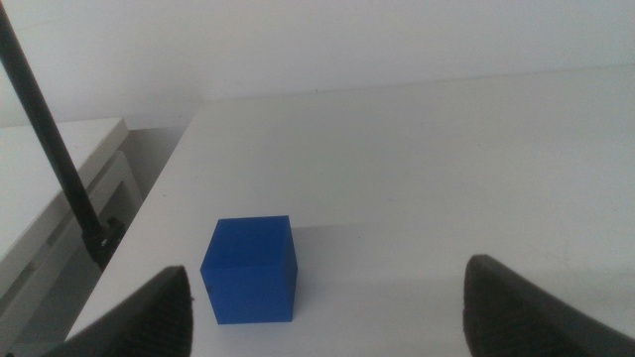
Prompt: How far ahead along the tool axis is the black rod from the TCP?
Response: 27.1 centimetres

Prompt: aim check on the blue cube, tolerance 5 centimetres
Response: no

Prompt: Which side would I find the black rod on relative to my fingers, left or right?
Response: left

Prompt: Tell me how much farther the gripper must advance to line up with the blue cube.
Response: 11.8 centimetres

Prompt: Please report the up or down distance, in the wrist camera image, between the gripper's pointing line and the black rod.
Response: up 3.6 centimetres

